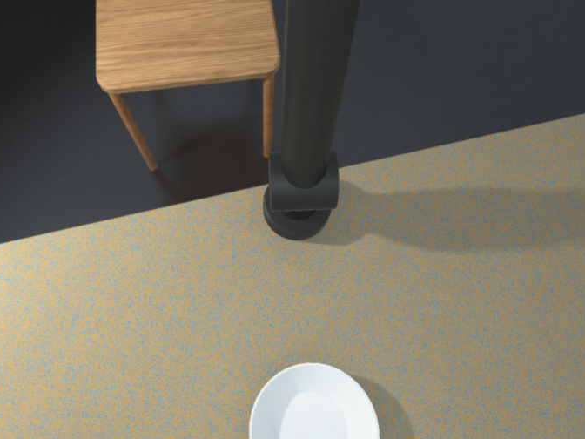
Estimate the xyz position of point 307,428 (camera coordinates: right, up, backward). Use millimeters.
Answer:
(20, -275, -599)

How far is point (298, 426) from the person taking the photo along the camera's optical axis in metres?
0.599

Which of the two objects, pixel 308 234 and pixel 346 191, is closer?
pixel 308 234

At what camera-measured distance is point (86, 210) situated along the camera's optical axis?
1.393m

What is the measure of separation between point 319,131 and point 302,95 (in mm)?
55

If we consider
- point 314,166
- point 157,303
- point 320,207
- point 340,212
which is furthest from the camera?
point 340,212

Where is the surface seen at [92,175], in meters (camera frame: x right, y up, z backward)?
(-0.657, 0.145, -1.433)

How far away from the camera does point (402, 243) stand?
69.6cm

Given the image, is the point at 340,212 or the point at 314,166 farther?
the point at 340,212

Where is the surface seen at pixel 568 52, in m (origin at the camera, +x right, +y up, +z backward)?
(0.977, 0.594, -1.696)

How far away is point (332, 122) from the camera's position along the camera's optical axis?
1.556ft

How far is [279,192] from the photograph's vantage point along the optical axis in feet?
1.848

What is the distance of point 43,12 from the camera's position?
1635 mm

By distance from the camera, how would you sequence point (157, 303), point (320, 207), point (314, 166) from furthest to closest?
point (157, 303), point (320, 207), point (314, 166)

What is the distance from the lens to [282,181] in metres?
0.560

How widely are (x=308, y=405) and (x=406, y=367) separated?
0.146 meters

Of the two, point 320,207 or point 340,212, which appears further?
point 340,212

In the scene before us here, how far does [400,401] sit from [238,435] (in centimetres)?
22.2

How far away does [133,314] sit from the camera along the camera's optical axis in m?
0.634

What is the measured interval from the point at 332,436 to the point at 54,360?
0.395 meters

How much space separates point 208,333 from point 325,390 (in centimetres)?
17.8

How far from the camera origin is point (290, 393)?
60.9cm

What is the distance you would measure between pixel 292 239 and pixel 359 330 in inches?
6.39
